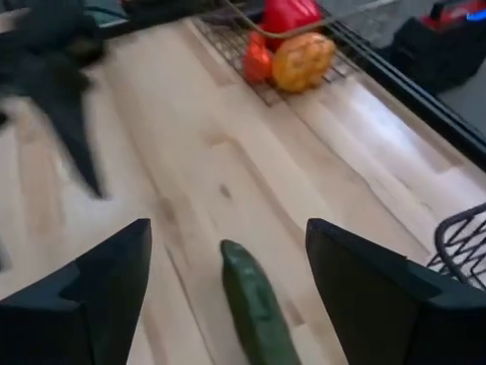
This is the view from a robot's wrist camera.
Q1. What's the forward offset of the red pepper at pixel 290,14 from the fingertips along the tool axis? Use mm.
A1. 415

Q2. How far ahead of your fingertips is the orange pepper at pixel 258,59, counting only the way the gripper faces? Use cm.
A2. 38.2

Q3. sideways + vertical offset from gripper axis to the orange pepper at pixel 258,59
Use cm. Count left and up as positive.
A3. [-6.1, 5.3]

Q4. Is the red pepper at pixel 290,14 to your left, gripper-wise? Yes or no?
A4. No

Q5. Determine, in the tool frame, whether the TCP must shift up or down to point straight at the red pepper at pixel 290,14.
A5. up

